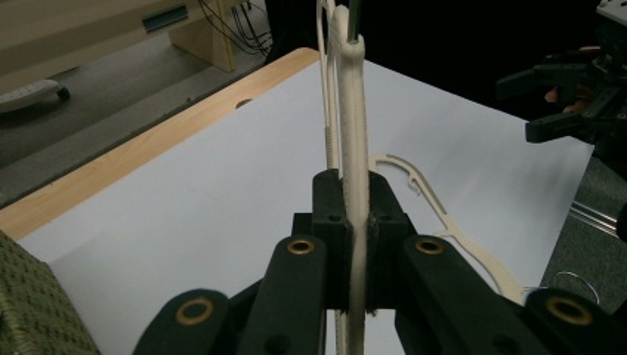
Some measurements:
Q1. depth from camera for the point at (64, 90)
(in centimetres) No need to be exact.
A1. The depth is 159 centimetres.

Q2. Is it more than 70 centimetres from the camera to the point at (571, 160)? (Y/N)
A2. N

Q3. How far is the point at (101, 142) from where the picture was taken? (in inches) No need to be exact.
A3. Depth: 55 inches.

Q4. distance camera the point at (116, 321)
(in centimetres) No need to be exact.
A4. It's 32 centimetres away.

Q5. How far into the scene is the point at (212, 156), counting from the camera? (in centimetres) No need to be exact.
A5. Looks like 48 centimetres.

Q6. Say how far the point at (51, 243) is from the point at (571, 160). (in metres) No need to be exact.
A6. roughly 0.71 metres

